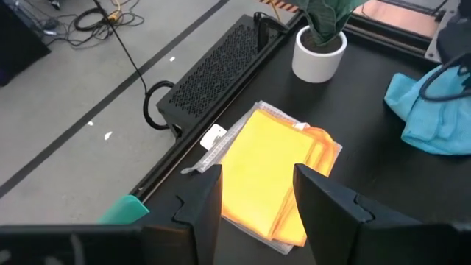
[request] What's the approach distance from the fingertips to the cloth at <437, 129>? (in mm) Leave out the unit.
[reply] 282
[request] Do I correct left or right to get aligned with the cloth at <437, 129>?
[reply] right
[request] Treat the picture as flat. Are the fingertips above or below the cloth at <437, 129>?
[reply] below
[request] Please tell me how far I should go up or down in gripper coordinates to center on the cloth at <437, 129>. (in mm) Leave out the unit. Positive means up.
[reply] -73
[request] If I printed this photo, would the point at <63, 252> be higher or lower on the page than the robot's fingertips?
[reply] lower
